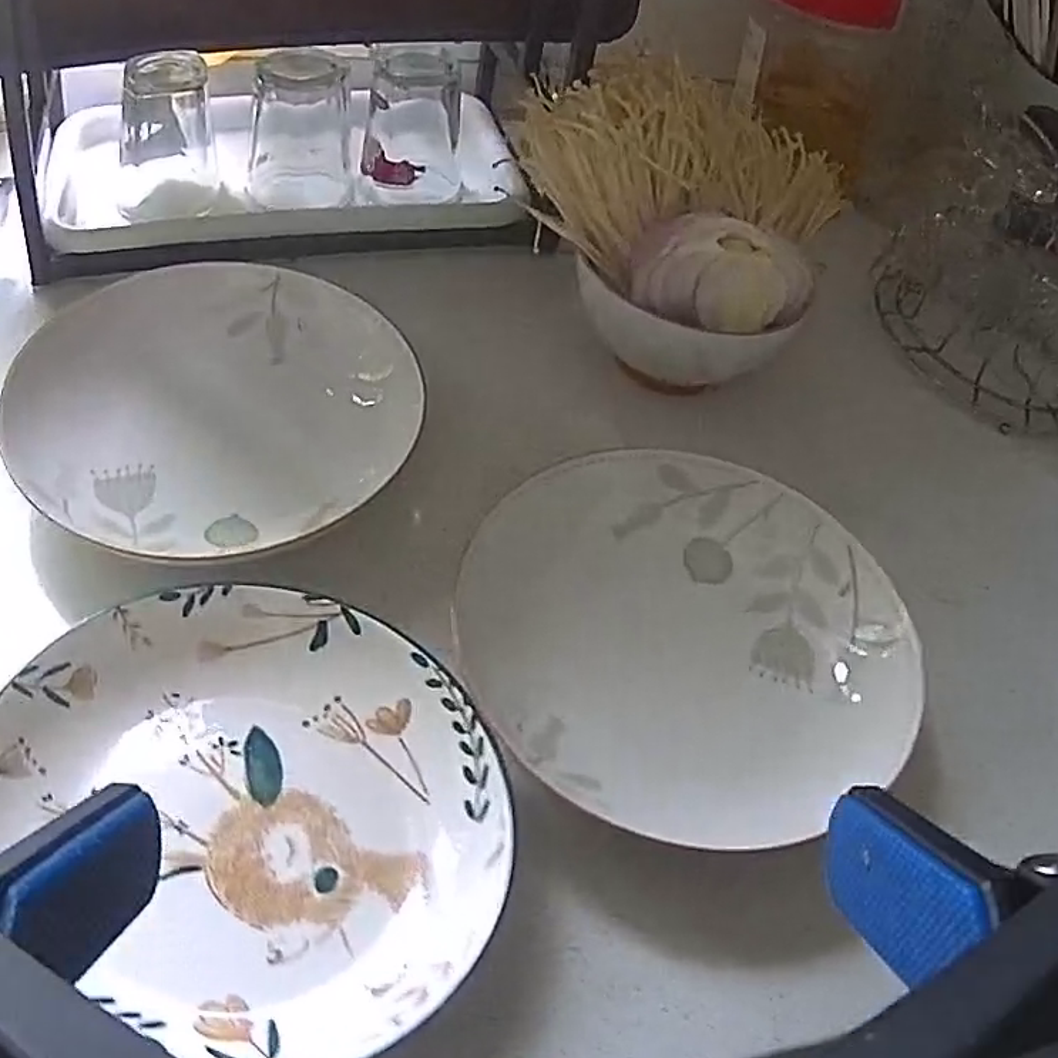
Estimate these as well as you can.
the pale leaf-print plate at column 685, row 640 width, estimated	18.4 cm
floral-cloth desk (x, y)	not in the image
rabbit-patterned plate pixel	column 268, row 823
